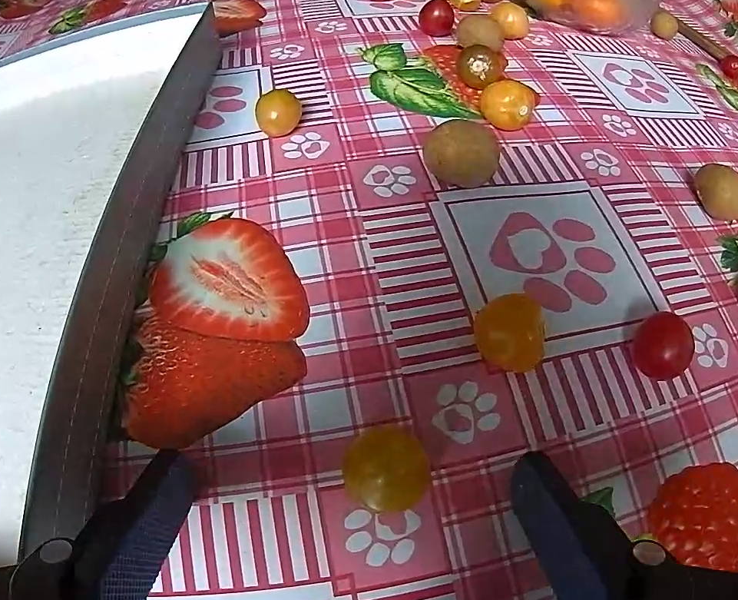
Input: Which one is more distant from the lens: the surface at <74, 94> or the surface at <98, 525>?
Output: The surface at <74, 94>
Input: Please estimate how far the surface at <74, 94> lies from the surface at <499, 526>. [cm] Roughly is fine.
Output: Approx. 30 cm
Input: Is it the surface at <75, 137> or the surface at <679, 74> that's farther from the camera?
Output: The surface at <679, 74>
